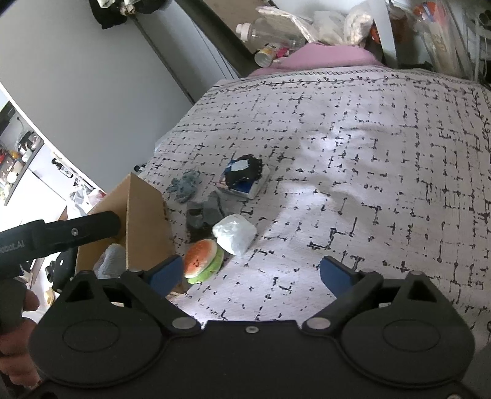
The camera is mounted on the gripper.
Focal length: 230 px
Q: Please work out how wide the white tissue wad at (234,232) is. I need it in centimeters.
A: Roughly 4cm
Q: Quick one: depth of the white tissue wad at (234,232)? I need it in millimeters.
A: Roughly 260mm
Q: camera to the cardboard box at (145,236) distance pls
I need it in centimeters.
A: Roughly 28cm
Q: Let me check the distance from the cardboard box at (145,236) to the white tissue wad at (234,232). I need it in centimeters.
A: Roughly 12cm
